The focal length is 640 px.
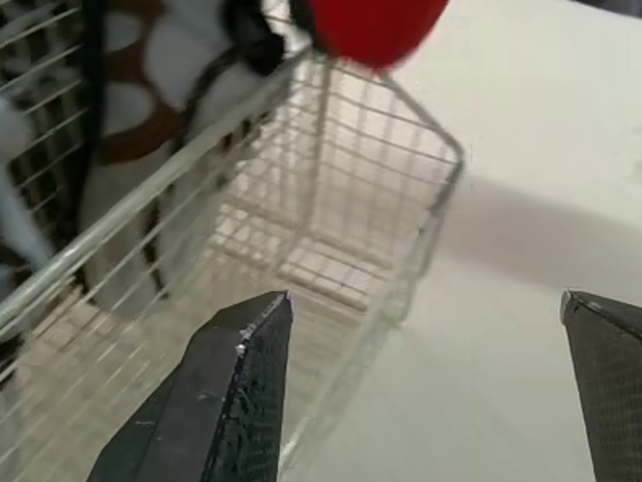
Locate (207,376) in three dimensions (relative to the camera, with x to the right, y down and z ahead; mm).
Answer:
(-13, 15, 72)

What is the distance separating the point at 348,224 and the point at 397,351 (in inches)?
3.68

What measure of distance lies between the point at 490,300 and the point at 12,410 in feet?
0.83

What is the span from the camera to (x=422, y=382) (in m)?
0.31

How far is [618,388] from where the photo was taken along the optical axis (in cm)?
7.8

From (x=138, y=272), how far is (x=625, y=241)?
1.035 feet

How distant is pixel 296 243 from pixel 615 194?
24.4 centimetres

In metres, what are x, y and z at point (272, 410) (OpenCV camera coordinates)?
(-0.006, 0.022, 0.082)

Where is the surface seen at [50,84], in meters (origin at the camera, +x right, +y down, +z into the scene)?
(-0.095, -0.055, 0.234)

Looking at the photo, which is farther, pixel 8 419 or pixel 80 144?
pixel 80 144

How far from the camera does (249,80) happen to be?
0.22m

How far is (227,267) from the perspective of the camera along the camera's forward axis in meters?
0.35

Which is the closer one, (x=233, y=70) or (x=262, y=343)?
(x=262, y=343)

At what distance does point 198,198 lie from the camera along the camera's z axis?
239 millimetres

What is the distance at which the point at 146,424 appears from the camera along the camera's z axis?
6.7cm

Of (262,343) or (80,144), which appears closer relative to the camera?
(262,343)

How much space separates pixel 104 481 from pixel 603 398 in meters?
0.06

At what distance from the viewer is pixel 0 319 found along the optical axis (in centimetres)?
13.6

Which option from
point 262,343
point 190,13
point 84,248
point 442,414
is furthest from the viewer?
point 442,414

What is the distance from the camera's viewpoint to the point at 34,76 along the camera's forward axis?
229mm

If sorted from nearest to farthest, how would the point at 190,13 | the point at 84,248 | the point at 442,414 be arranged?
the point at 84,248 < the point at 190,13 < the point at 442,414

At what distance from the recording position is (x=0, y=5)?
0.674 ft

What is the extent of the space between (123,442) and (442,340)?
28.1 cm
